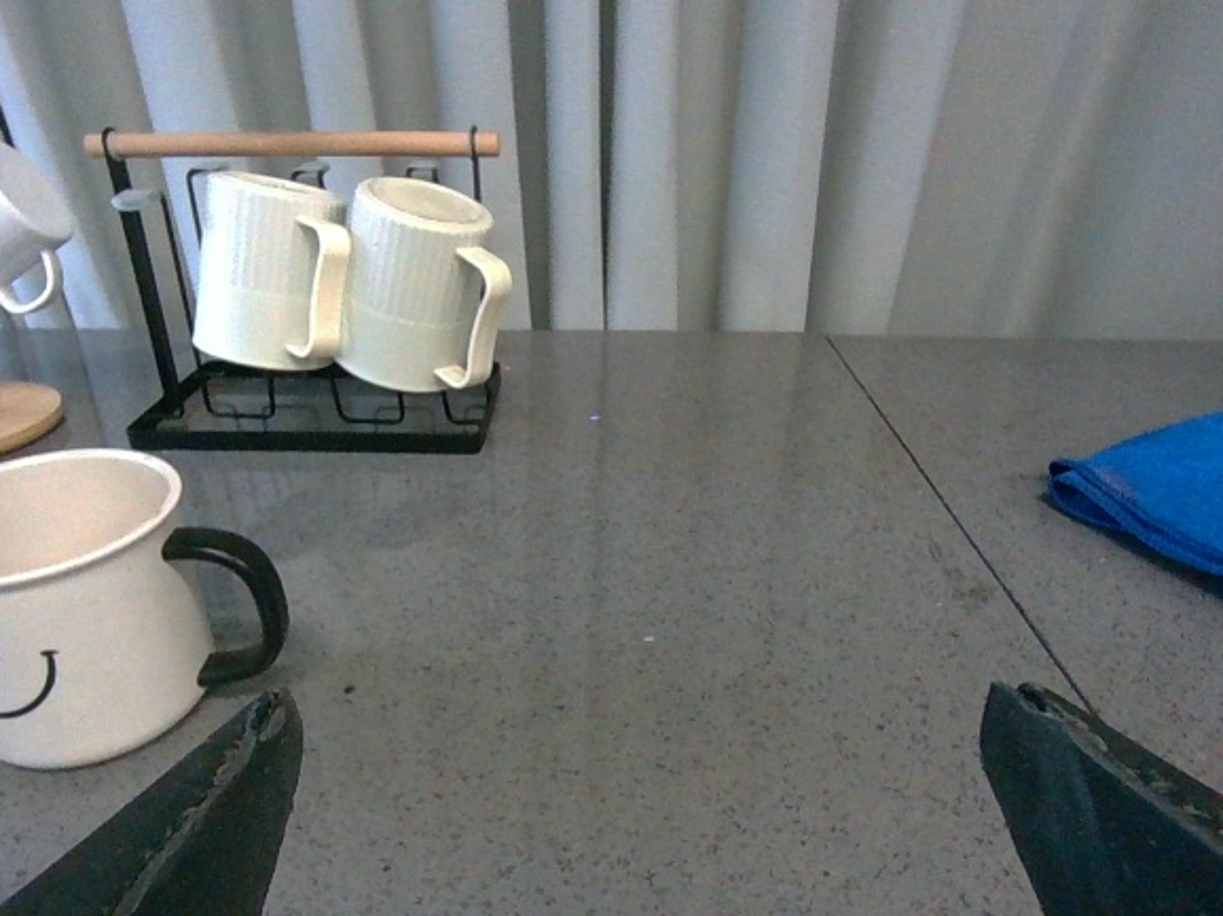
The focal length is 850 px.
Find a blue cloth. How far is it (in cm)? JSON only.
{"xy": [1150, 493], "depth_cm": 40.6}
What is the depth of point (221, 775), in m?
0.081
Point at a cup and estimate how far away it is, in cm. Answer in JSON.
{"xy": [45, 603], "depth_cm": 24.7}
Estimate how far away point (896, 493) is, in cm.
45.2
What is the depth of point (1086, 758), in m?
0.082
